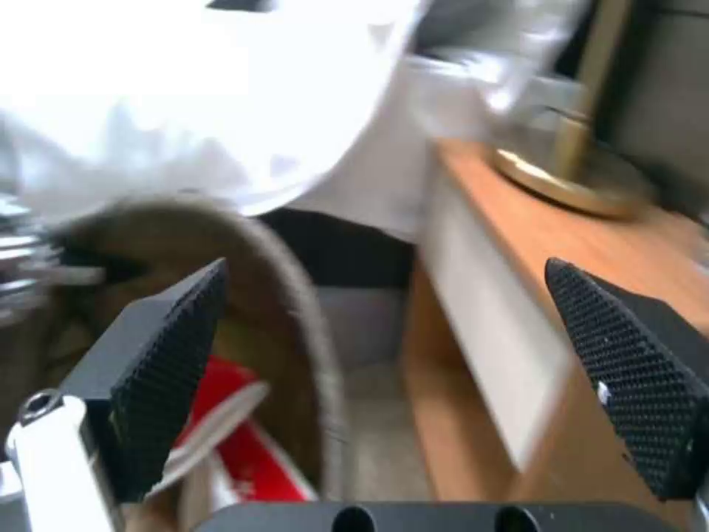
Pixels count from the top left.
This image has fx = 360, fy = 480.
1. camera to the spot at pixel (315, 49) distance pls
497 mm or so.
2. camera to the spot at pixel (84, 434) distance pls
64 mm or so.
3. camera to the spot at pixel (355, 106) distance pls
515 mm or so.
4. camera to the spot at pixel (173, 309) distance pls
87 mm or so.
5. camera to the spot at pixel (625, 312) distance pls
86 mm or so.
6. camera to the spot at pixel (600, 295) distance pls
94 mm or so.
